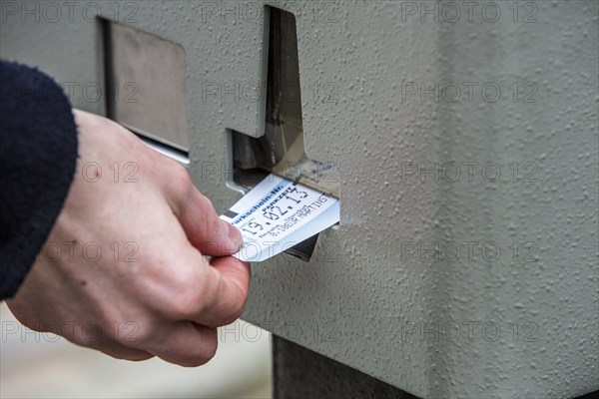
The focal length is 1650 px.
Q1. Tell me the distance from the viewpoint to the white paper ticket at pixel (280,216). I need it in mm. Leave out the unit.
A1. 835

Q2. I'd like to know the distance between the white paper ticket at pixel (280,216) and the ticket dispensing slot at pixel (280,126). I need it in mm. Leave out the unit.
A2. 51

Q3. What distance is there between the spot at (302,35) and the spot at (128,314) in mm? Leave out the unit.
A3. 161

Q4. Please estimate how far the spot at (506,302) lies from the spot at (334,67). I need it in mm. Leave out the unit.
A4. 138

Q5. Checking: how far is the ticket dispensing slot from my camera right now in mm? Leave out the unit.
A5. 854

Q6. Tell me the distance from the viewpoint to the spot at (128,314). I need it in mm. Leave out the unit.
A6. 748

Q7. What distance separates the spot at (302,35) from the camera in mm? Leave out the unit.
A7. 797

